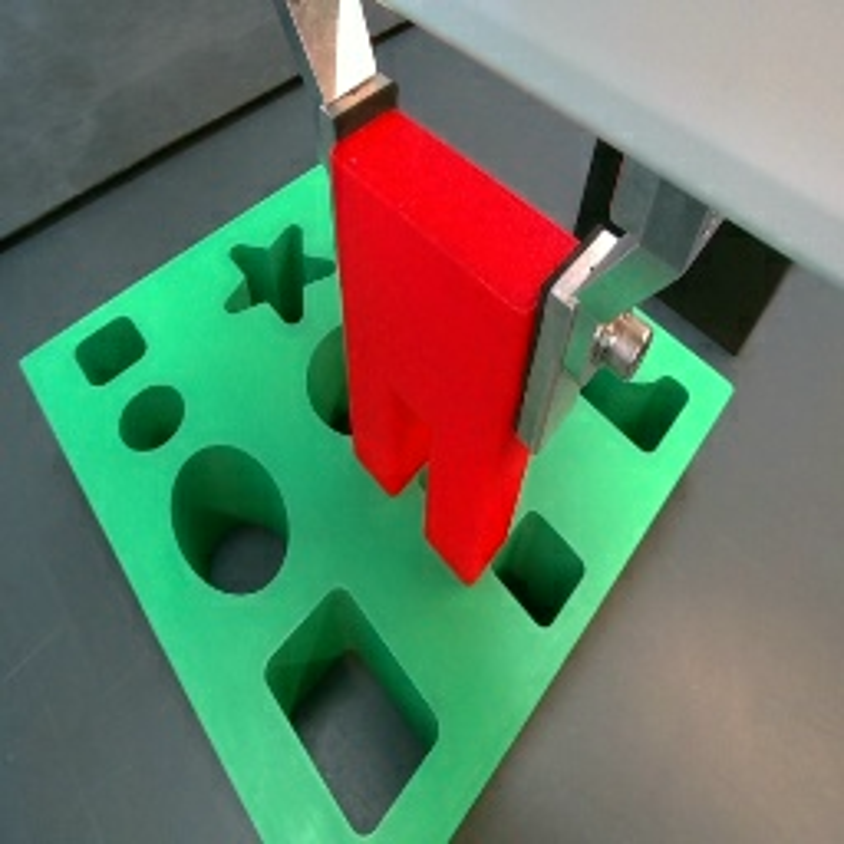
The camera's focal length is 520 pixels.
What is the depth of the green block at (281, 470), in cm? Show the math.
True size ≈ 24.2 cm
Opposite edges: (65, 333), (570, 652)
Apparent size = sqrt((570 - 65)^2 + (652 - 333)^2) = 597 px
Distance from the camera = focal length * true size / apparent size = 520 * 24.2 / 597 = 21.1 cm
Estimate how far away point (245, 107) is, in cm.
42.7
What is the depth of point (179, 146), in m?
0.40
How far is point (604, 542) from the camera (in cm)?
19.7
